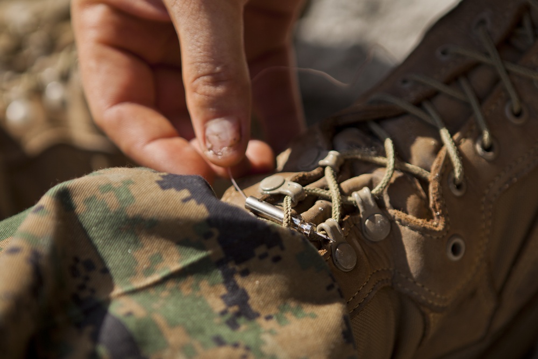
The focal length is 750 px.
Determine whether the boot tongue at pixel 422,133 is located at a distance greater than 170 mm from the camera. Yes
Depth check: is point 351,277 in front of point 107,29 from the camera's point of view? Yes
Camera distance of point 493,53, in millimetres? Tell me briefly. Estimated at 313 mm.
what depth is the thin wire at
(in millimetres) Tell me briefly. Its depth is about 289 mm.
